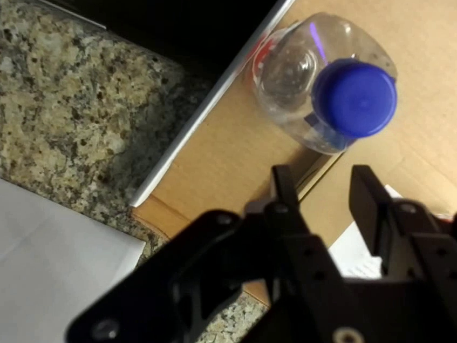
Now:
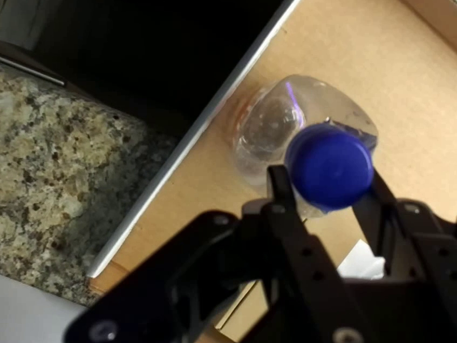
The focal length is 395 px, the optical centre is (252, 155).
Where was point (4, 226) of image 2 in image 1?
[56, 158]
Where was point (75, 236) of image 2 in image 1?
[119, 170]
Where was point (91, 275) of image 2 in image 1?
[134, 205]
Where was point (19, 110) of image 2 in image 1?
[66, 51]
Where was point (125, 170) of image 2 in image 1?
[163, 111]
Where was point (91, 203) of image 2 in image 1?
[133, 141]
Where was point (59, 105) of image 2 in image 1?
[103, 47]
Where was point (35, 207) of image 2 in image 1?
[83, 143]
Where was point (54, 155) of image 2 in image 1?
[98, 95]
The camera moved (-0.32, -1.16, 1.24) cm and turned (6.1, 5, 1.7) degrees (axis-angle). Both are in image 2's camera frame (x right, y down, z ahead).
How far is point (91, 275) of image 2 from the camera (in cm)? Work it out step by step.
Match in image 1: (134, 205)
Lens distortion: small
Without the rotation = (134, 205) rotated by (-6.1, -5, -1.7) degrees = (95, 255)
Parallax in y = 255 - 275 = -20 px
Pixels from centre = 255 - 155 = 100 px
Depth = (focal length * move down - pixels from centre * move ahead) / parallax = (395 * (-1.16) - 100 * 1.24) / (-20) = (-458.2 - 124) / (-20) = -582.2 / (-20) = 29.1 cm
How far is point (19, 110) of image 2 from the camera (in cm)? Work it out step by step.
Match in image 1: (66, 51)
Lens distortion: small
Without the rotation = (66, 51) rotated by (-6.1, -5, -1.7) degrees = (24, 97)
Parallax in y = 97 - 110 = -13 px
Pixels from centre = 97 - 155 = -58 px
Depth = (focal length * move down - pixels from centre * move ahead) / parallax = (395 * (-1.16) - (-58) * 1.24) / (-13) = (-458.2 - (-71.92)) / (-13) = -386.28 / (-13) = 29.7 cm
